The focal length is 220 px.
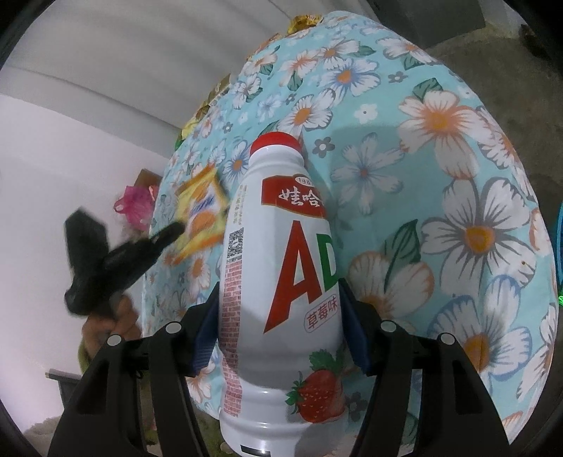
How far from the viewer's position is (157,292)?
1.038 ft

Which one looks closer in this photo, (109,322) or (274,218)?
(274,218)

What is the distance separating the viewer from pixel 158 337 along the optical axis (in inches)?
2.57

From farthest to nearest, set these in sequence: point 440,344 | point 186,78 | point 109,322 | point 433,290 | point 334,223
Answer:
point 186,78
point 109,322
point 334,223
point 433,290
point 440,344

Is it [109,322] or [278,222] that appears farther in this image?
[109,322]

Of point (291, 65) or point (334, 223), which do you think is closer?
point (334, 223)

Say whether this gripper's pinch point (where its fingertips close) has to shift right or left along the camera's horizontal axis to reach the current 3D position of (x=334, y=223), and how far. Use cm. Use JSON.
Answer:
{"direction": "right", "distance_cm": 3.2}

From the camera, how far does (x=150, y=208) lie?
111.8 centimetres

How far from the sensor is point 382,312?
0.095m

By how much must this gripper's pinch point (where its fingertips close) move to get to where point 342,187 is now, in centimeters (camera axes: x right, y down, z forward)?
(3.9, -6.4, 0.2)

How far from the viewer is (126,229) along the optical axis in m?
1.208

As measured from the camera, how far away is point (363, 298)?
10.5cm

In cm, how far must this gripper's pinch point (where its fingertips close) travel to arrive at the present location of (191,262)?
15.5

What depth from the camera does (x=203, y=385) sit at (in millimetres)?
164

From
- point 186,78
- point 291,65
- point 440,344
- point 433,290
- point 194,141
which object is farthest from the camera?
point 186,78

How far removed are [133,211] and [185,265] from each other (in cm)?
110.3

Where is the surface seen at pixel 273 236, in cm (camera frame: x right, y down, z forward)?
(-0.3, 0.2, 9.5)

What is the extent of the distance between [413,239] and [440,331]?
49 millimetres

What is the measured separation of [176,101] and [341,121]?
119.5 cm

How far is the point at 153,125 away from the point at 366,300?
1.390 meters

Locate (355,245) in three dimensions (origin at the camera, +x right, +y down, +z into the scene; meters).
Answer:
(0.043, 0.008, 0.116)

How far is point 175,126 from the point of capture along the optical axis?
1.109 meters

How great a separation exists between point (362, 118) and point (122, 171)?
1387 millimetres

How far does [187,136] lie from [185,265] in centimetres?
33.1

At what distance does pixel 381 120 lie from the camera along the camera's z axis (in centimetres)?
12.2

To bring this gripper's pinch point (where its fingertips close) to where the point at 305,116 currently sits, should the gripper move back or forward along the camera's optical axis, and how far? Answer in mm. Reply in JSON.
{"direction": "forward", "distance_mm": 45}

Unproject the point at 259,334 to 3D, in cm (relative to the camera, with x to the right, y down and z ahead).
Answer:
(-0.8, 4.0, 7.7)
